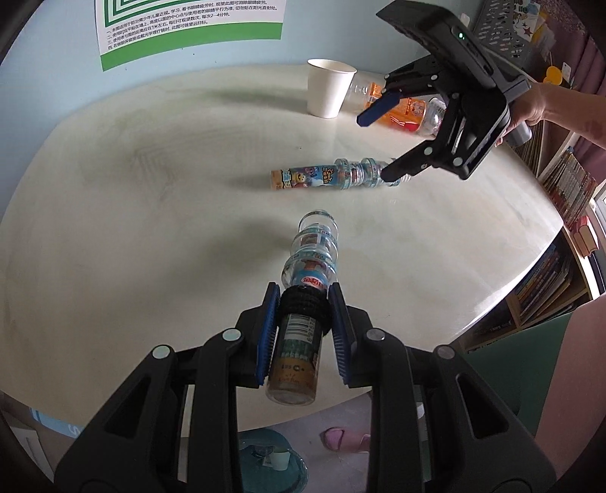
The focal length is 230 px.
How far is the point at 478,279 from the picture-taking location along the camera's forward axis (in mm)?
201

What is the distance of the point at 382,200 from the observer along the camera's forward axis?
0.239m

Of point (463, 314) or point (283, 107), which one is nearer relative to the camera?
point (463, 314)

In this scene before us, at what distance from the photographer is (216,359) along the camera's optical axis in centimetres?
6.2

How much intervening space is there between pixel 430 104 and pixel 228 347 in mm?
438

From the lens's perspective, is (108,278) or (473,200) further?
(473,200)

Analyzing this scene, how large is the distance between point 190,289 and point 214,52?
572 mm

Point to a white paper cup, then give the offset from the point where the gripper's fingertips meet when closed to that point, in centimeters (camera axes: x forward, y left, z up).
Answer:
(328,88), offset (14.9, -3.6, 24.9)

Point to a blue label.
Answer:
(309,265)

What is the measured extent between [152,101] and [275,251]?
0.400 meters

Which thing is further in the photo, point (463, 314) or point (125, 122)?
point (125, 122)

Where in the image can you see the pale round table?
[152, 226]

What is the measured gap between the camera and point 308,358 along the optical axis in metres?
0.082

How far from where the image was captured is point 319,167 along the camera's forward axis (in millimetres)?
225

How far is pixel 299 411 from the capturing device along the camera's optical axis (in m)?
0.122

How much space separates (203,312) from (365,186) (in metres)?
0.202

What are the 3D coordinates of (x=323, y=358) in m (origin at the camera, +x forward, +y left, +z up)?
(0.146, -0.013, -0.081)

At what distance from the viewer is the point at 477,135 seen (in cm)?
11.4

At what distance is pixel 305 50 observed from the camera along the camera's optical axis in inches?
18.66

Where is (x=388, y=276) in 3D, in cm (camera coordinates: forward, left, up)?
(18.9, -7.2, -3.0)
